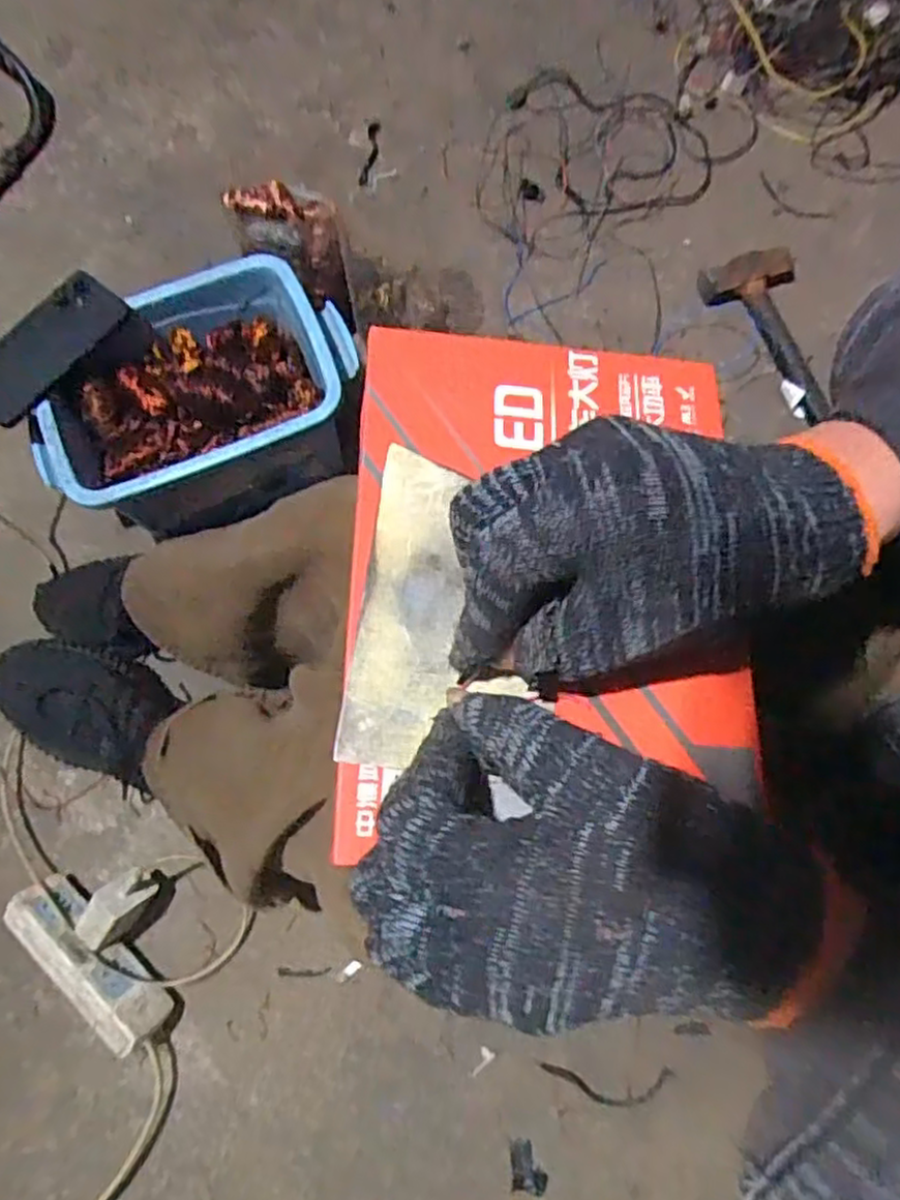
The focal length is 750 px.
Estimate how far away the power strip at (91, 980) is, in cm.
67.6
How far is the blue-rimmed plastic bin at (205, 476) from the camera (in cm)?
74.7
